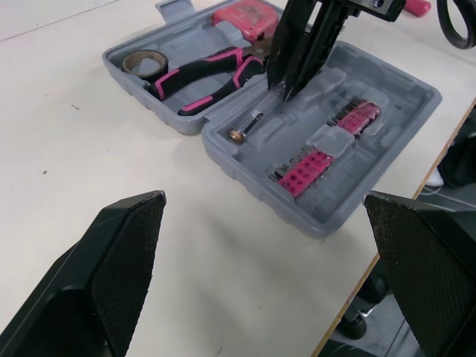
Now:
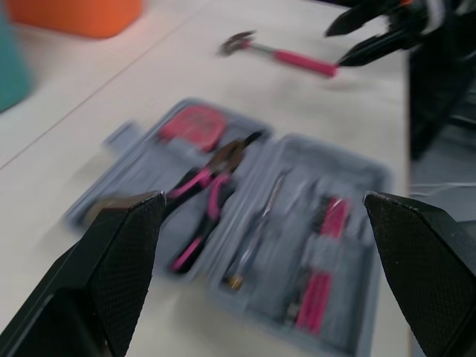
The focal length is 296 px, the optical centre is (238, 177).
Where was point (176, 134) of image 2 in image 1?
[227, 18]
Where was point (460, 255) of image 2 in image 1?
on the gripper
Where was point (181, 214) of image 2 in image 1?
[206, 78]
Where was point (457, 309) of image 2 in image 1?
on the gripper
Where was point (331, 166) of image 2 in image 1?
[373, 79]
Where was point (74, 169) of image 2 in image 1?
[129, 30]
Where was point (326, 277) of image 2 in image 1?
[326, 158]
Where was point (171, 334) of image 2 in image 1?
[163, 161]
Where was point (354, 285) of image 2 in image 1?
[353, 176]
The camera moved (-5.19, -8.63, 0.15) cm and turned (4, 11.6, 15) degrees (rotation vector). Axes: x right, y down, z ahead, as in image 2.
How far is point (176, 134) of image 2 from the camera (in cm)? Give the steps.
In image 1: (227, 18)
Lens distortion: small
Without the rotation = (227, 18) rotated by (-4, -11.6, -15) degrees = (129, 54)
Shift in y = 54 − 134 = -80 px
Pixels from centre = 54 − 177 = -123 px
Depth = (focal length × move down − pixels from centre × move ahead) / shift = (296 × (-8.63) − (-123) × 0.15) / (-80) = (-2554.48 − (-18.45)) / (-80) = -2536.03 / (-80) = 31.7 cm
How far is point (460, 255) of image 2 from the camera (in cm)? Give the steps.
In image 1: it moves with the camera, so can't triangulate
Estimated depth ≈ 6.1 cm
